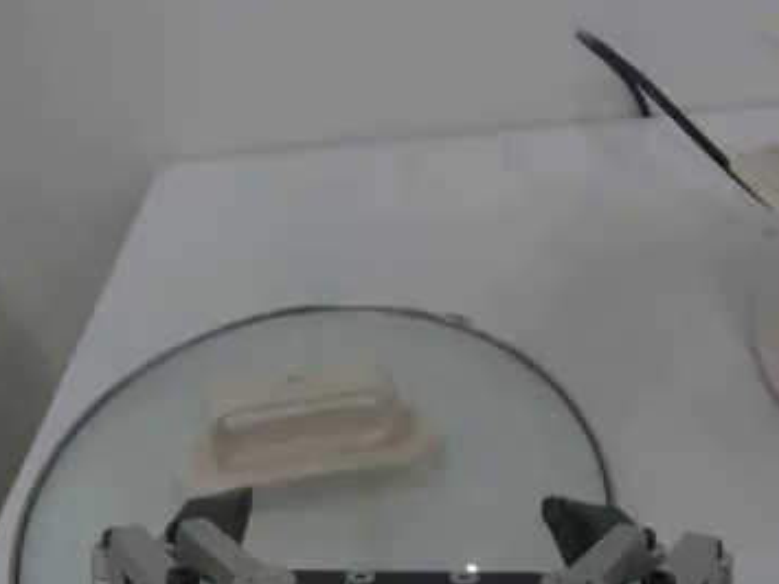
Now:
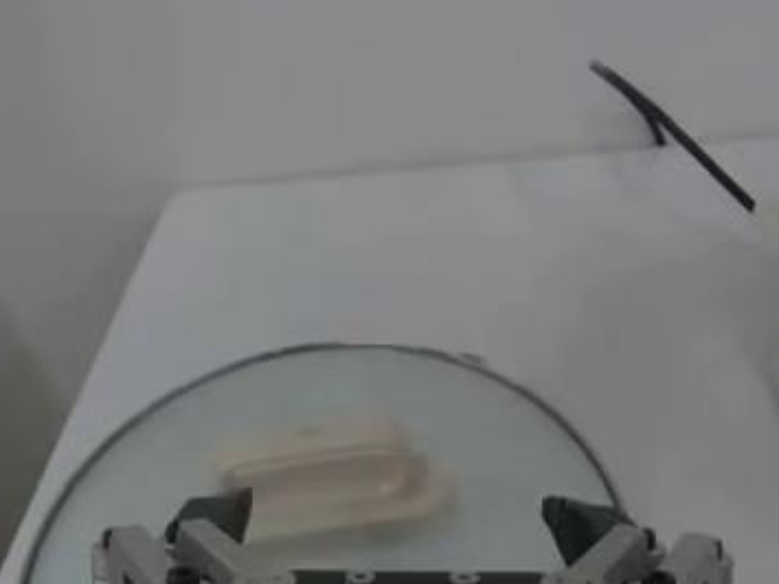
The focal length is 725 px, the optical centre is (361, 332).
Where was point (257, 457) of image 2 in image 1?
[246, 405]
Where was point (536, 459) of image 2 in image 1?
[523, 416]
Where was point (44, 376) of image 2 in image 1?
[36, 352]
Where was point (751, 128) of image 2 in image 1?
[734, 98]
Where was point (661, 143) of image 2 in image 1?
[644, 111]
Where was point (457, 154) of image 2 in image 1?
[444, 126]
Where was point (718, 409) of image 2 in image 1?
[698, 364]
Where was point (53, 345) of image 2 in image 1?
[44, 321]
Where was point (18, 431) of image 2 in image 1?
[10, 407]
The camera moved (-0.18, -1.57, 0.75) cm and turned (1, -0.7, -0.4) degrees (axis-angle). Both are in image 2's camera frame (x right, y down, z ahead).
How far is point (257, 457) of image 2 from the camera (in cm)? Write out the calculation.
Match in image 1: (246, 405)
Lens distortion: small
Corrected for the turn = (246, 405) rotated by (-1, 0.7, 0.4) degrees = (254, 417)
Shift in y = 417 - 457 = -40 px
Pixels from centre = 417 - 332 = 85 px
Depth = (focal length * move down - pixels from centre * move ahead) / shift = (725 * (-1.57) - 85 * 0.75) / (-40) = (-1138.25 - 63.75) / (-40) = -1202 / (-40) = 30.1 cm
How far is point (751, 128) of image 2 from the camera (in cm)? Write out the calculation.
Match in image 1: (734, 98)
Lens distortion: small
Corrected for the turn = (734, 98) rotated by (-1, 0.7, 0.4) degrees = (745, 113)
Shift in y = 113 - 128 = -15 px
Pixels from centre = 113 - 332 = -219 px
Depth = (focal length * move down - pixels from centre * move ahead) / shift = (725 * (-1.57) - (-219) * 0.75) / (-15) = (-1138.25 - (-164.25)) / (-15) = -974 / (-15) = 64.9 cm
